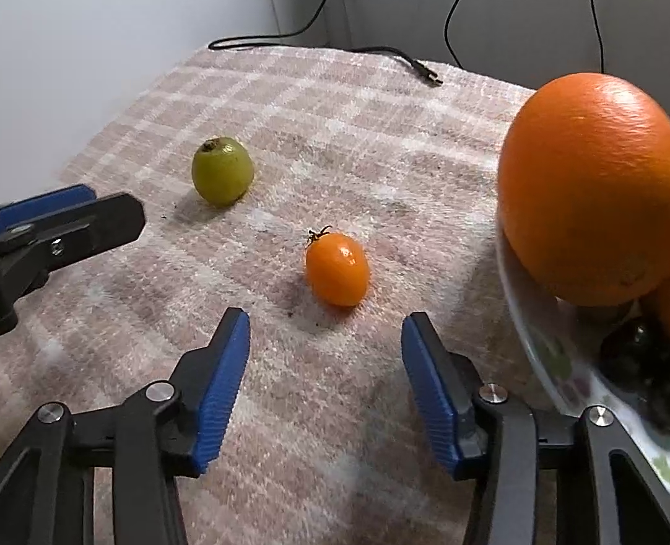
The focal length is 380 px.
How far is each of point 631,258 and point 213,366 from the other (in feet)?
0.349

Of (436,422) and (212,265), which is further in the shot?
(212,265)

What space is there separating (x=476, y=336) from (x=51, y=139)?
341 millimetres

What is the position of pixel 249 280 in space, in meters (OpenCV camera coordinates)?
(-0.038, 0.004, 0.167)

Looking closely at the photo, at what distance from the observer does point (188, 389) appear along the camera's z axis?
8.1 cm

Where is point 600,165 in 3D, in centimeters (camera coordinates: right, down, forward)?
(6.2, -2.3, 7.1)

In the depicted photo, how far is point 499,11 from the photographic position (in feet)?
1.219

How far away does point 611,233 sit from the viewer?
0.073 m

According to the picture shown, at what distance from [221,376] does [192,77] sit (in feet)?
0.946

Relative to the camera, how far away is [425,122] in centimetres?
20.6

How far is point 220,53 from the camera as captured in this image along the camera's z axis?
11.70 inches

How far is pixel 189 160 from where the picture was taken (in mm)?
218

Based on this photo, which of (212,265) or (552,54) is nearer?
(212,265)

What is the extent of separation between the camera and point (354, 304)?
149 mm

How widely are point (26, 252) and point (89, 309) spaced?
0.093m

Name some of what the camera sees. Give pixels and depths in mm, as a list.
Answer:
- round fruit [221,171]: 178 mm
- plate [535,327]: 104 mm
- cloth [381,129]: 209 mm
- small tomato [337,268]: 143 mm

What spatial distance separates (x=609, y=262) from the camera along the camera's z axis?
0.248 feet

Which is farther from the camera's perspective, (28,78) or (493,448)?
(28,78)
